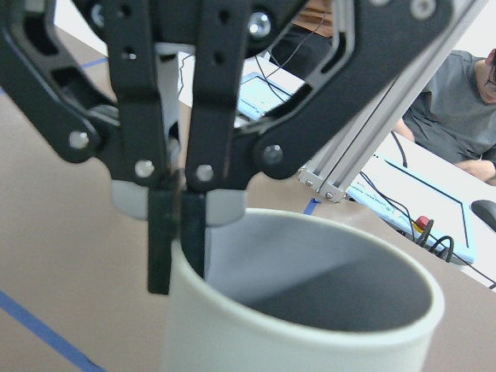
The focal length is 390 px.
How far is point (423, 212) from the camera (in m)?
0.807
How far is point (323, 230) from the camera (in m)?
0.151
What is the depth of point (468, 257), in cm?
74.7
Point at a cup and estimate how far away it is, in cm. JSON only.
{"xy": [305, 298], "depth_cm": 15.4}
